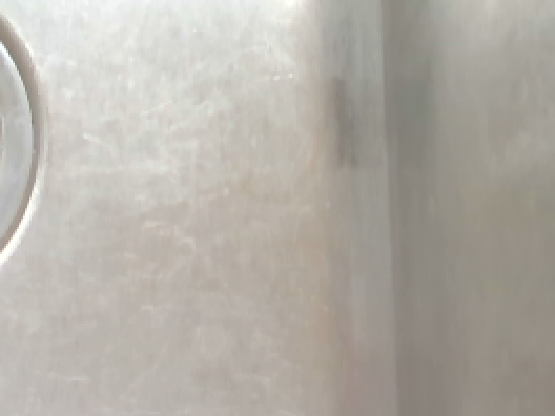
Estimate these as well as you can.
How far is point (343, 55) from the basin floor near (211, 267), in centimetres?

Roughly 8 cm

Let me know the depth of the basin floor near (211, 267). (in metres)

Roughly 0.40 m

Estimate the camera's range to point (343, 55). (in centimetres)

Roughly 40 cm

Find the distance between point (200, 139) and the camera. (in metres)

Roughly 0.40 m

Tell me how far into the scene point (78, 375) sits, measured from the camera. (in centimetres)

Roughly 40 cm

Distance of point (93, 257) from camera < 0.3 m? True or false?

False

